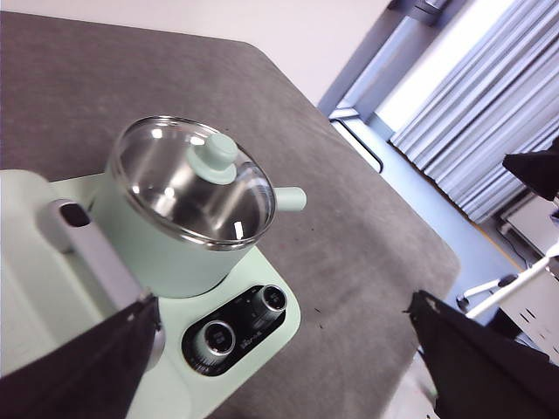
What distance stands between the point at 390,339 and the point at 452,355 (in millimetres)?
535

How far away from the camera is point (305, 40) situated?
1.269 meters

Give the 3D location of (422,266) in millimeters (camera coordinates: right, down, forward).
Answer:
(271, 113, 792)

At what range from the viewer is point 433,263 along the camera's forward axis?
826mm

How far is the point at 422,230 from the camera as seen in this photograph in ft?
2.959

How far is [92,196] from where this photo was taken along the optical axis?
1.302ft

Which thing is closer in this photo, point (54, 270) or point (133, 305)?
point (133, 305)

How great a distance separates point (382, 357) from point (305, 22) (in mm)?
999

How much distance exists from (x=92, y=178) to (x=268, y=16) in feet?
2.679

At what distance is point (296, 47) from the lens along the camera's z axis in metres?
1.269

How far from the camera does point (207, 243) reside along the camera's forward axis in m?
0.323

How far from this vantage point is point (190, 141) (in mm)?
387

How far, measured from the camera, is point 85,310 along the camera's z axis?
0.289 metres

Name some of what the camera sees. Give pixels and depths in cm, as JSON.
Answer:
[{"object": "lid", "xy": [194, 179], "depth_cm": 34.9}, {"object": "steamer", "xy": [167, 253], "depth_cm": 32.7}]

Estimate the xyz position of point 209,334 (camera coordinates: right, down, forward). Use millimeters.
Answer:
(-68, 110, 349)

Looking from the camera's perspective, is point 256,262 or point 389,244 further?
point 389,244

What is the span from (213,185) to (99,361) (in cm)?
27.3

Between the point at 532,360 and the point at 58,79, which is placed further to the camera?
the point at 58,79
